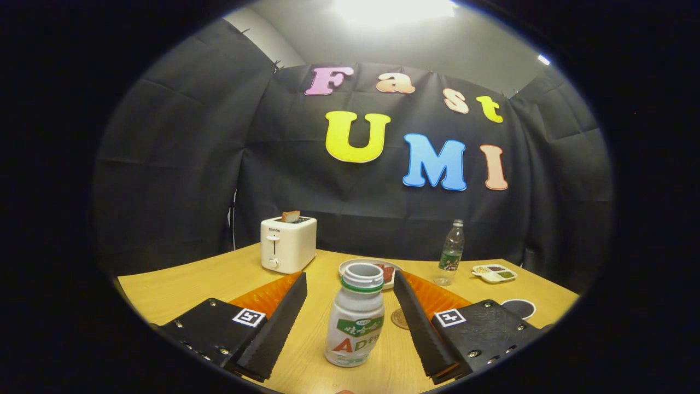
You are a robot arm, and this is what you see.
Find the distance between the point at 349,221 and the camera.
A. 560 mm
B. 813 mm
B.
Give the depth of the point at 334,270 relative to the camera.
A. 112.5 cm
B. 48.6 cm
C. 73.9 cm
B.
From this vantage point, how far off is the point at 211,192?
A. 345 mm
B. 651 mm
B.
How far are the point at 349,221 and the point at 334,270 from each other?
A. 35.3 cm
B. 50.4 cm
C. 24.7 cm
A.
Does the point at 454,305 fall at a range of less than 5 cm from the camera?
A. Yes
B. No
B.
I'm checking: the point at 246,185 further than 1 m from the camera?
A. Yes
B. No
B.
